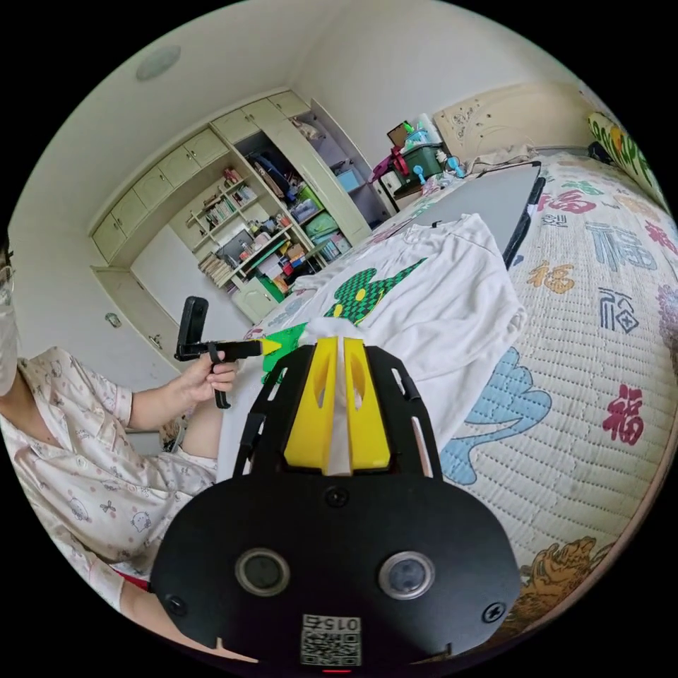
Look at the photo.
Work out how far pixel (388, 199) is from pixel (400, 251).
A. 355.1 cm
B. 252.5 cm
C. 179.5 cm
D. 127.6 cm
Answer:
B.
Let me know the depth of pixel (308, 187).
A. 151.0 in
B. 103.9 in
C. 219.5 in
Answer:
B.
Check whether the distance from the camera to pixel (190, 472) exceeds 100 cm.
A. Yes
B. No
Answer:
B.
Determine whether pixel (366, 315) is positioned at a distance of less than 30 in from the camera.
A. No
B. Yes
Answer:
B.
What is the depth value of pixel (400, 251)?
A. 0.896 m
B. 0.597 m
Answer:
B.
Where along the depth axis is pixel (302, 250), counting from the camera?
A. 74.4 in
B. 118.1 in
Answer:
B.
